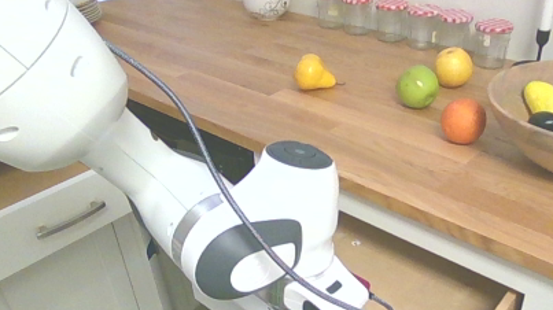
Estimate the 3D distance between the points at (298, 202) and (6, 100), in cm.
27.0
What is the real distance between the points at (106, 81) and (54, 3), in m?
0.051
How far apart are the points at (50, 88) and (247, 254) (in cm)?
22.1
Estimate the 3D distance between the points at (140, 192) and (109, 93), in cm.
20.6
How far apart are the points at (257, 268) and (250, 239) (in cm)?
3.2
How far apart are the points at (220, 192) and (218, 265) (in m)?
0.074
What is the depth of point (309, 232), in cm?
53.2
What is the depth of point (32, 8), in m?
0.289
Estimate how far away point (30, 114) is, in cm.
30.0
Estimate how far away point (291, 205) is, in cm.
50.5
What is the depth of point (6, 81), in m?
0.286
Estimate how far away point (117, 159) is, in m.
0.481
